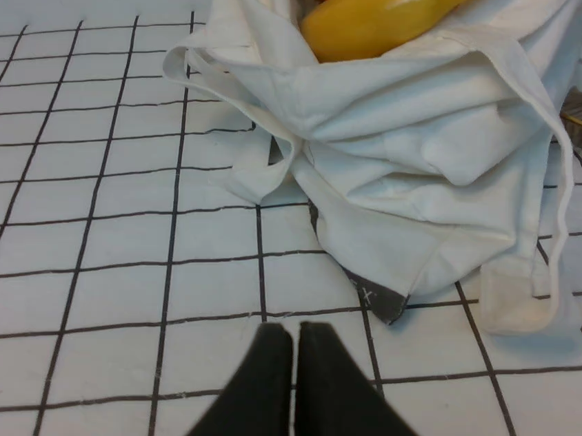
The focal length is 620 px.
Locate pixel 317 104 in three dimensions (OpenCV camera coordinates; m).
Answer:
(0.012, -0.052, 0.285)

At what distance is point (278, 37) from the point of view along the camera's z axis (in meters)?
0.301

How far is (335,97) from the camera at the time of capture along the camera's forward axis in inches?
11.13

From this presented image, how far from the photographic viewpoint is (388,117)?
0.957ft

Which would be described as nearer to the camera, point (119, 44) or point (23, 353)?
point (23, 353)

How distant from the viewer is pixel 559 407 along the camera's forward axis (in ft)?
0.836

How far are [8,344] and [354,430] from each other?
0.245 metres

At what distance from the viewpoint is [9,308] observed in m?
0.295

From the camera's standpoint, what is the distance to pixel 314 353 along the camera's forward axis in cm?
10.0

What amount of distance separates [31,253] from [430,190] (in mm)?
208

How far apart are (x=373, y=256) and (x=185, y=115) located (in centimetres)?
18.6

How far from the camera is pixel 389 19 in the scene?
0.935 feet

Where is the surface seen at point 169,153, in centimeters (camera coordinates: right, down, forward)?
(-7.5, -4.0, 38.5)

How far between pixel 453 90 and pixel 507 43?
33 mm

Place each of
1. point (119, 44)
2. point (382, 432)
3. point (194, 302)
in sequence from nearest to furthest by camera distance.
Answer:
point (382, 432) < point (194, 302) < point (119, 44)

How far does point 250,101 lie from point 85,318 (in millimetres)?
144

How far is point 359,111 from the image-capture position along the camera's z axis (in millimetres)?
290

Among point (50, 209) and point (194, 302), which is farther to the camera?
point (50, 209)

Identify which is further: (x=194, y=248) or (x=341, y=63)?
(x=194, y=248)

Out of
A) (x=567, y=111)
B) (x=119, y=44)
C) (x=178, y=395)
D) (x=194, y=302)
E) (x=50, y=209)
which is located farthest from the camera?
(x=119, y=44)

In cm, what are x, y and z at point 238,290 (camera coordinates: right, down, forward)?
(-2.6, 3.5, 30.1)

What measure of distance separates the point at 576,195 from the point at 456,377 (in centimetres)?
14.6

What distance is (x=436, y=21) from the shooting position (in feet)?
0.961
